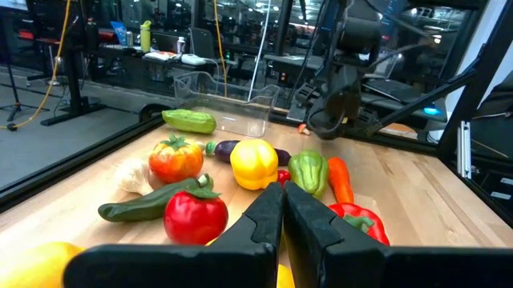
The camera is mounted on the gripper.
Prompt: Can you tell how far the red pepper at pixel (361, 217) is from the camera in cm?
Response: ~27.3 centimeters

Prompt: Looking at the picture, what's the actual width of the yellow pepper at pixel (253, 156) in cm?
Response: ~7.3 centimeters

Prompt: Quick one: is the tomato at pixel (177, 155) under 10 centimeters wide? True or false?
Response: true

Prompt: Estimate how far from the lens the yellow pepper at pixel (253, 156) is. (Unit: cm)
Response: ~40.8 centimeters

